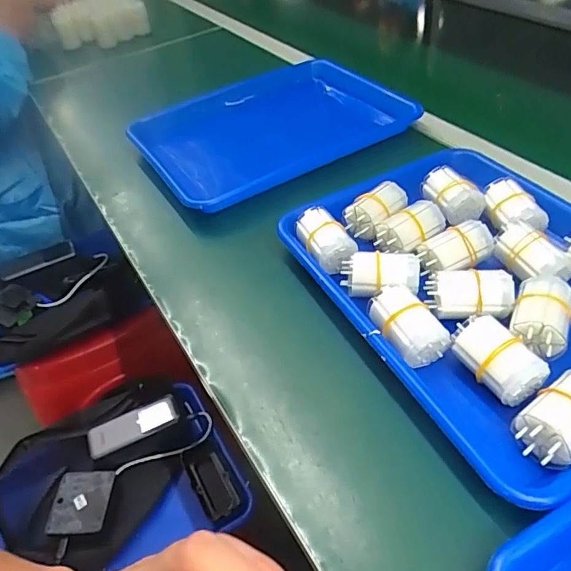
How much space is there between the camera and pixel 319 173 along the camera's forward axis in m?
0.607

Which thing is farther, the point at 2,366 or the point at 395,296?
the point at 2,366

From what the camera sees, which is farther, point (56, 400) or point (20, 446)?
point (56, 400)

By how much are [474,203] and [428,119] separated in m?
0.213

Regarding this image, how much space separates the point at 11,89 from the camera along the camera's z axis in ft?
2.853

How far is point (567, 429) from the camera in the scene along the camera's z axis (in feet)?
0.979

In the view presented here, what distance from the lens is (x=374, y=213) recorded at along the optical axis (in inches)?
18.42

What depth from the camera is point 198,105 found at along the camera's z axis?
2.314ft

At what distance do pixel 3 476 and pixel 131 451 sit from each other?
16.3cm

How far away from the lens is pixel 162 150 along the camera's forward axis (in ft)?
2.279

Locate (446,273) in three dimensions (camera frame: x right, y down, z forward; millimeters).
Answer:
(131, -10, 401)

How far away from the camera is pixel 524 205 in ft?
1.446

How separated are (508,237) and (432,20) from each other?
154.8 centimetres

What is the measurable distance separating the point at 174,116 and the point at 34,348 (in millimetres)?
419

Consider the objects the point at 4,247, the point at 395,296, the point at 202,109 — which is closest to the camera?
the point at 395,296

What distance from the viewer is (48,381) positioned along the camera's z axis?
790 millimetres

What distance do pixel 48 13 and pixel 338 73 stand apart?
77.0cm

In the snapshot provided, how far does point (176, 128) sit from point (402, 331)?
0.504 meters

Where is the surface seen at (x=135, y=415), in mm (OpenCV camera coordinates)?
(-213, 185, 701)

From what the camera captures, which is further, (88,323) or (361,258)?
(88,323)

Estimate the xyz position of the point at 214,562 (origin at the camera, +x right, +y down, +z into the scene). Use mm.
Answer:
(-23, 88, 156)

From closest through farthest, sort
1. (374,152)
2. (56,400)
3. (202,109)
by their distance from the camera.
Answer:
(374,152)
(202,109)
(56,400)

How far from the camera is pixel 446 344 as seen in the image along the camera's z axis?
0.365m
